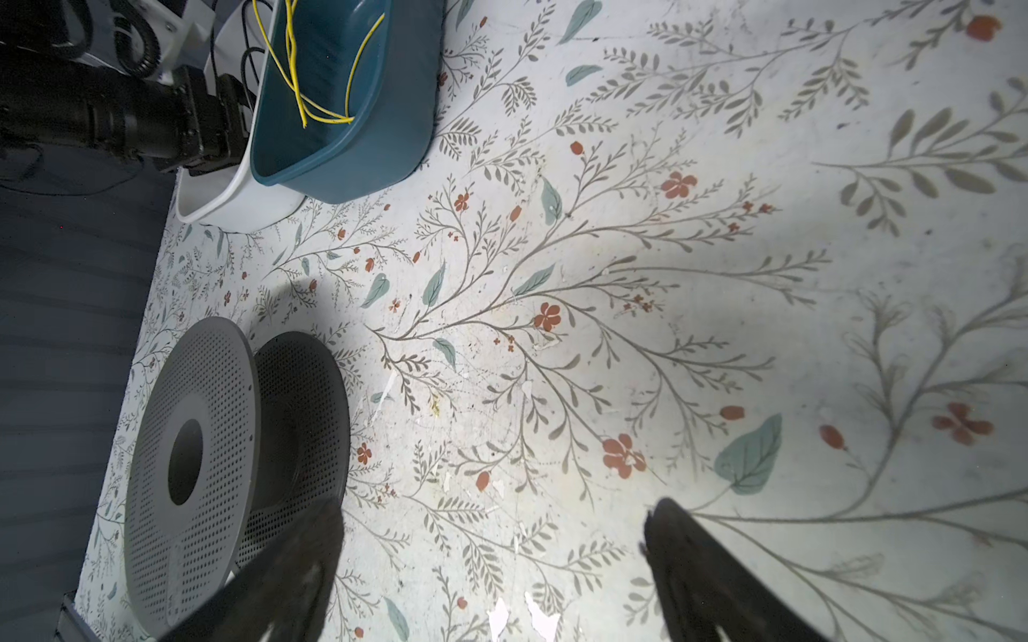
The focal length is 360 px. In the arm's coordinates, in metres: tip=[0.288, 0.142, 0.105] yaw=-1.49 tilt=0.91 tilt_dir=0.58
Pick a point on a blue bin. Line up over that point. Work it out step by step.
Blue bin: at (337, 163)
Where the gripper would land: (596, 479)
Gap right in the image ≈ -0.147 m
Gap up in the image ≈ 0.188 m
Image right, in the arm's axes = (cos(yaw), sin(yaw)) = (cos(-1.49), sin(-1.49)) = (0.081, -0.997)
Image up, in the arm's axes = (-sin(yaw), cos(yaw)) = (0.997, 0.081)
Move = gap right · image right + gap up · image up = -0.147 · (0.081, -0.997) + 0.188 · (0.997, 0.081) = (0.176, 0.162) m
Goal = tip + move = (0.288, 0.142) + (0.176, 0.162) = (0.464, 0.304) m
Length of the move = √(0.176² + 0.162²) = 0.239 m
Already lined up (within 0.02 m)? 0.239 ≥ 0.02, so no
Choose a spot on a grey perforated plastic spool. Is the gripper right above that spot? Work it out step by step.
Grey perforated plastic spool: at (180, 538)
Where the gripper would land: (596, 479)
Gap right in the image ≈ -0.261 m
Gap up in the image ≈ -0.043 m
Image right, in the arm's axes = (cos(yaw), sin(yaw)) = (cos(-1.49), sin(-1.49)) = (0.081, -0.997)
Image up, in the arm's axes = (-sin(yaw), cos(yaw)) = (0.997, 0.081)
Move = gap right · image right + gap up · image up = -0.261 · (0.081, -0.997) + (-0.043) · (0.997, 0.081) = (-0.064, 0.257) m
Goal = tip + move = (0.288, 0.142) + (-0.064, 0.257) = (0.224, 0.399) m
Length of the move = √((-0.064)² + 0.257²) = 0.265 m
Lined up (within 0.02 m)? 0.265 ≥ 0.02, so no
